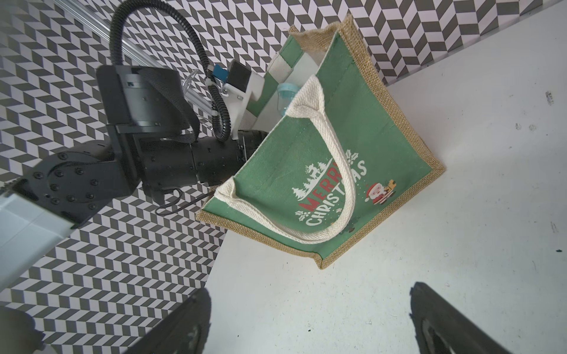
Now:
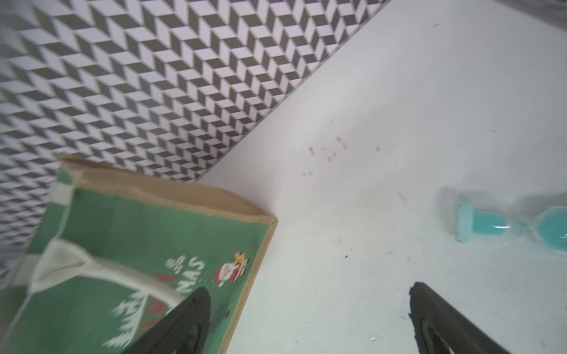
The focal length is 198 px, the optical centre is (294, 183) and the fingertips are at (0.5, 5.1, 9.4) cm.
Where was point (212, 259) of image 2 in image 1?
[373, 172]
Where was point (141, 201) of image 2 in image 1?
[362, 76]
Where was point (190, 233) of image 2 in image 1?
[373, 134]
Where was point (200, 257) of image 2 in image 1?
[366, 164]
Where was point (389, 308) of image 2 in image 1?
out of view
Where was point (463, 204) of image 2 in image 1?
out of view
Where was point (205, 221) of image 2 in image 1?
[387, 130]
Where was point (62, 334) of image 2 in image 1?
[280, 161]
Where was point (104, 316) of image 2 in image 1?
[301, 167]
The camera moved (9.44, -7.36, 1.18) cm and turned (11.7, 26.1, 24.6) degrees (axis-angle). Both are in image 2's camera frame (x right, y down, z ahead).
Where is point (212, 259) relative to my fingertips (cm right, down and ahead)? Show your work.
In image 1: (373, 172)
Lens distortion: small
Without the rotation = (373, 172) rotated by (-11.7, -26.1, -24.6) degrees = (279, 200)
Shift in x = 279 - 212 = 67 px
Pixels from centre = 279 - 294 = -15 px
Depth = (focal length * move right - pixels from centre * move ahead) / shift = (198 * 9.44 - (-15) * 1.18) / 67 = (1869.12 - (-17.7)) / 67 = 1886.82 / 67 = 28.2 cm
Right of the camera ≈ -11.7 cm
Down from the camera ≈ 10.1 cm
Offset = (right, down, depth) - fingertips = (-11.7, 10.1, 28.2) - (0.5, 5.1, 9.4) = (-12.2, 5.0, 18.8) cm
Between the fingers? no
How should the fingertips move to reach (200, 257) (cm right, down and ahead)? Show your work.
In image 1: (366, 164)
Lens distortion: small
Without the rotation = (366, 164) rotated by (-11.7, -26.1, -24.6) degrees = (270, 196)
Shift in x = 270 - 200 = 70 px
Pixels from centre = 270 - 294 = -24 px
Depth = (focal length * move right - pixels from centre * move ahead) / shift = (198 * 9.44 - (-24) * 1.18) / 70 = (1869.12 - (-28.32)) / 70 = 1897.44 / 70 = 27.1 cm
Right of the camera ≈ -13.0 cm
Down from the camera ≈ 9.5 cm
Offset = (right, down, depth) - fingertips = (-13.0, 9.5, 27.1) - (0.5, 5.1, 9.4) = (-13.5, 4.4, 17.7) cm
Between the fingers? no
